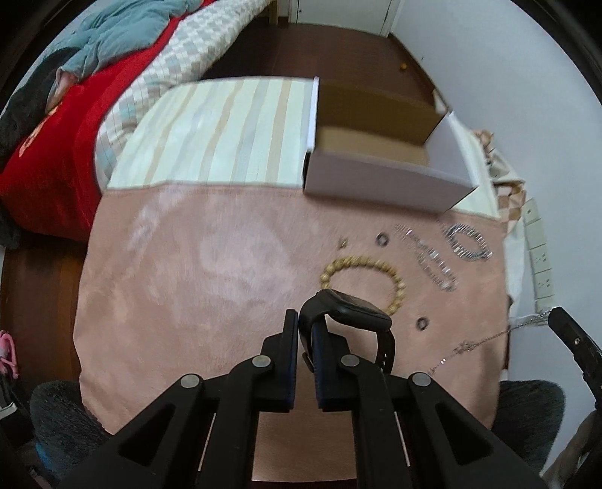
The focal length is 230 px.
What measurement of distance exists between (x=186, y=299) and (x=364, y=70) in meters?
1.517

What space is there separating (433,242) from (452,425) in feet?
0.759

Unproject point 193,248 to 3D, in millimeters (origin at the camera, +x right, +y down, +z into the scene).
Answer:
(-110, -7, 213)

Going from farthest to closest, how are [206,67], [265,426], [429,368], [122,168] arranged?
[206,67] → [122,168] → [429,368] → [265,426]

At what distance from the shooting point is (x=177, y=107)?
268mm

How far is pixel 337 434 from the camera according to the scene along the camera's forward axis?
0.174 metres

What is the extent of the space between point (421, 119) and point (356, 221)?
0.174 m

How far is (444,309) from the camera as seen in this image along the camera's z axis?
0.217 meters

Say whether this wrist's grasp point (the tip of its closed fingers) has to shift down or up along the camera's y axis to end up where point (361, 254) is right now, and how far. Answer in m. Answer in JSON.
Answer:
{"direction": "up", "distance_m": 0.035}

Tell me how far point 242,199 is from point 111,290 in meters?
0.184

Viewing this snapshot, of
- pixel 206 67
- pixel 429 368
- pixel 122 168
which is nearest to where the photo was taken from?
pixel 429 368

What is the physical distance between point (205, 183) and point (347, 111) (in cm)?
19.3

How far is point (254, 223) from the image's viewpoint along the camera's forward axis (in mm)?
226

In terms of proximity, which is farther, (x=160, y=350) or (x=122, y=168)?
(x=122, y=168)

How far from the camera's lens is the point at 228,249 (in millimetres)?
216

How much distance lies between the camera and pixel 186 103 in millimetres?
271

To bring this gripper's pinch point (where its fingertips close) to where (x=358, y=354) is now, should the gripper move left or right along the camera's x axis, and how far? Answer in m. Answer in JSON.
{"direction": "right", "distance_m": 0.054}

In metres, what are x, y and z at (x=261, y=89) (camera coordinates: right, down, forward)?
(-0.064, -0.259, 0.287)

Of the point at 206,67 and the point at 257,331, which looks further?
the point at 206,67

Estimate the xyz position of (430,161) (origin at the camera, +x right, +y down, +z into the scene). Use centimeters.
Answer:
(17.9, -13.1, 26.6)

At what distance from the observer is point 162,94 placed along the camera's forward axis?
0.285 m

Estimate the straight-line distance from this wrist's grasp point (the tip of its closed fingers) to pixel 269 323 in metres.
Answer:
0.081

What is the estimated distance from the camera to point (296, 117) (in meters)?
0.272

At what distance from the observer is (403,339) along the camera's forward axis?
20.6 centimetres

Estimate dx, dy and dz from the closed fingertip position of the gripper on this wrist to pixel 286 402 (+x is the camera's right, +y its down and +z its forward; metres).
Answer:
(-0.005, 0.013, -0.067)

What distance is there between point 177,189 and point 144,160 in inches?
3.39

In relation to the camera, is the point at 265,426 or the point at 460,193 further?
the point at 460,193
